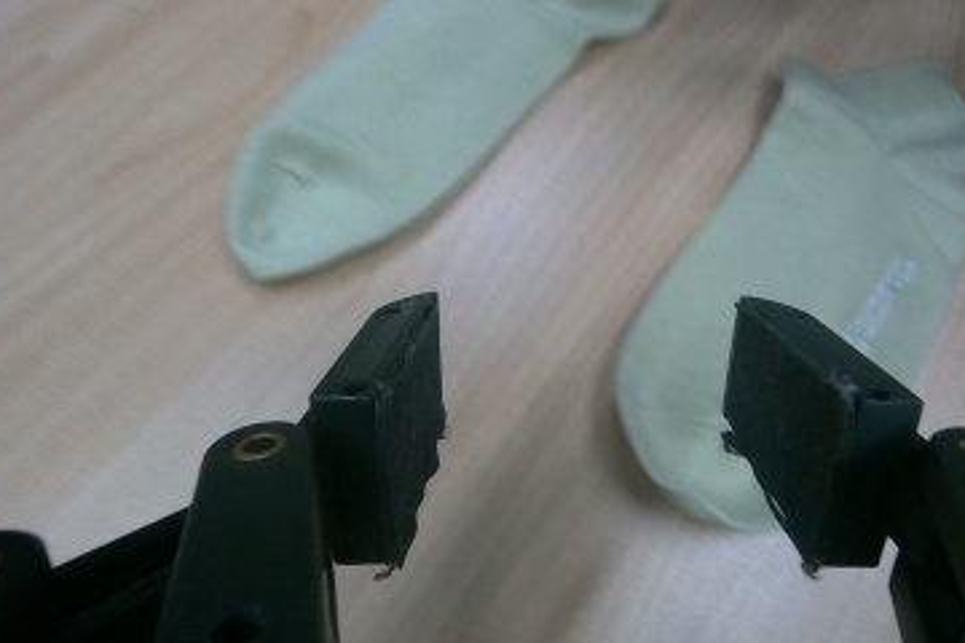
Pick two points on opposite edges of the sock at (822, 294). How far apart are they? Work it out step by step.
Actual size ~ 7.8 cm
Edge pixels: (713, 217), (921, 364)
Size in pixels = sqrt((921 - 713)**2 + (364 - 217)**2) = 255 px
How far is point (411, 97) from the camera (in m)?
0.21
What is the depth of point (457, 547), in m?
0.15
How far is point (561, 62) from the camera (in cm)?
21.8
